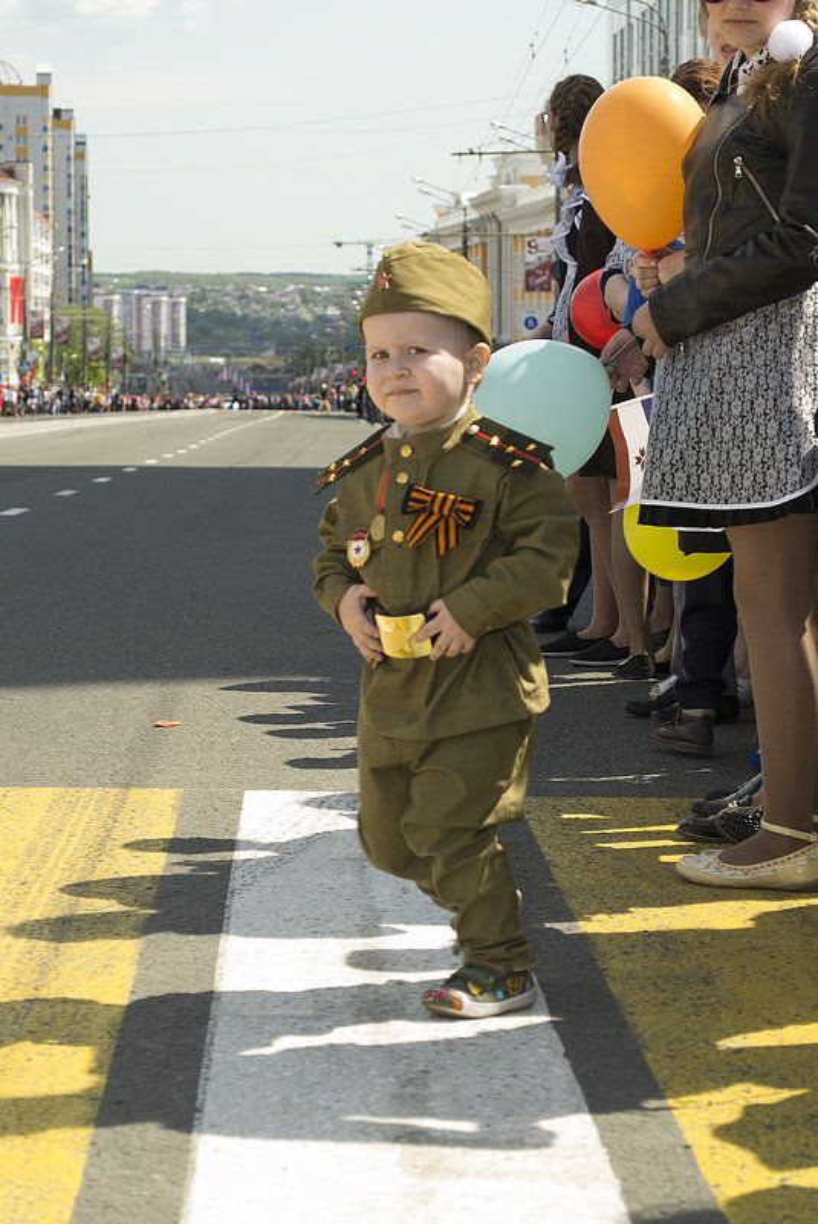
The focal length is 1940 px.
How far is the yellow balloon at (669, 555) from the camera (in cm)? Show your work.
Opposite edges: (623, 511), (725, 563)
True size ~ 34.4 cm
Size in pixels = sqrt((725 - 623)**2 + (563 - 511)**2) = 114 px
Distance = focal length * true size / size in pixels = 1940 * 34.4 / 114 = 585.4 cm
